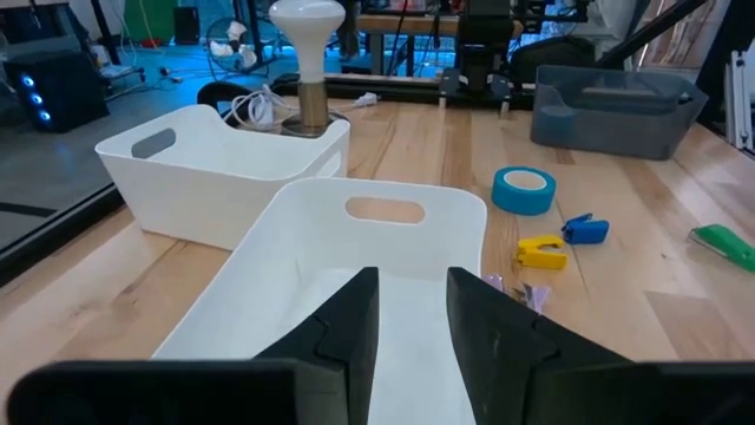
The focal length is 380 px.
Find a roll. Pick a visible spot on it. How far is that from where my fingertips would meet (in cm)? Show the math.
Where the fingertips would meet: pixel (415, 283), depth ≈ 11.0 cm
Roll: pixel (523, 196), depth ≈ 37.8 cm
Forward = object depth - fingertip depth = 37.8 - 11.0 = 26.8 cm
Right of the fingertips ≈ 13.1 cm
Down from the fingertips ≈ -3.9 cm
Distance = sqrt(forward^2 + right^2 + down^2) = sqrt(26.8^2 + 13.1^2 + (-3.9)^2) = 30.1 cm
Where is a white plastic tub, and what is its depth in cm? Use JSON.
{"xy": [201, 171], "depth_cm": 28.3}
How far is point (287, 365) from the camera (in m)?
0.035
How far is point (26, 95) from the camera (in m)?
2.683
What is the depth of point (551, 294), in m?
0.290
